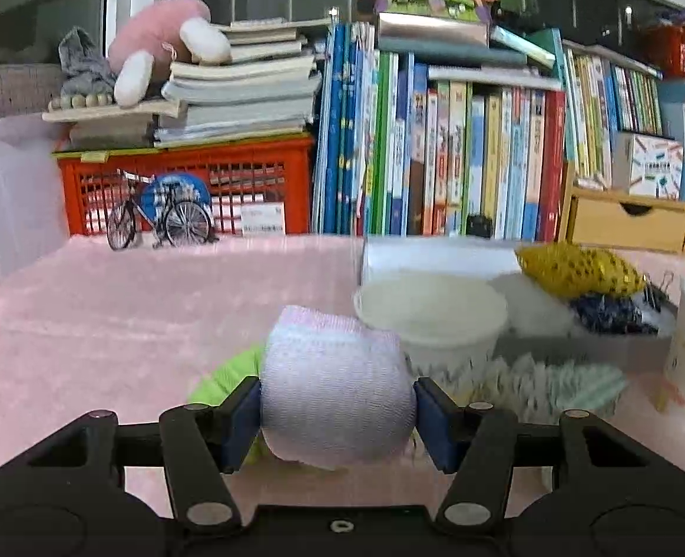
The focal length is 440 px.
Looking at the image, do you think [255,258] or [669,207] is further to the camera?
[669,207]

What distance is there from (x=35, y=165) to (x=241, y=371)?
502mm

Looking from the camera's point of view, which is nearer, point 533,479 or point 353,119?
point 533,479

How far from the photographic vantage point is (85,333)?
341mm

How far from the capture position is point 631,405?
25.6 centimetres

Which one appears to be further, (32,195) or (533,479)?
(32,195)

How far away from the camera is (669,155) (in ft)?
1.798

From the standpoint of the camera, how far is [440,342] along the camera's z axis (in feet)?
0.594

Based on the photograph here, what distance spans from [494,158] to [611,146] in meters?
0.224

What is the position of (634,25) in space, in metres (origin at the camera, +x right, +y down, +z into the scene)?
(0.621, -0.539, 0.665)

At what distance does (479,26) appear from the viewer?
1.782ft

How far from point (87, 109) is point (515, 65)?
0.590 meters

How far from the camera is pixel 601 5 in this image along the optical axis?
69.3cm

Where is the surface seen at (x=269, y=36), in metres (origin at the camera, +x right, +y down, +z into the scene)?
(-0.097, -0.321, 0.518)

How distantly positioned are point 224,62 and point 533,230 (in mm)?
513

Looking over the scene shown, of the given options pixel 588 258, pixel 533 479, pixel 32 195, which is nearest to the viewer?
pixel 533 479

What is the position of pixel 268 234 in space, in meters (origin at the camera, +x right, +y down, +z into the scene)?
(-0.099, -0.059, 0.585)

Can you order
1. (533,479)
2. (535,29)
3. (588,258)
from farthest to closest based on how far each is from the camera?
(535,29) > (588,258) > (533,479)

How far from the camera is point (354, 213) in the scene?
600 mm

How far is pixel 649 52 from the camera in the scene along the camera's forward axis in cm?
61.2

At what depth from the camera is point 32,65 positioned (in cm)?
46.1

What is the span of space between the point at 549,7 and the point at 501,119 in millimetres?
404

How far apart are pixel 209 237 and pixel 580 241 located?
530 mm
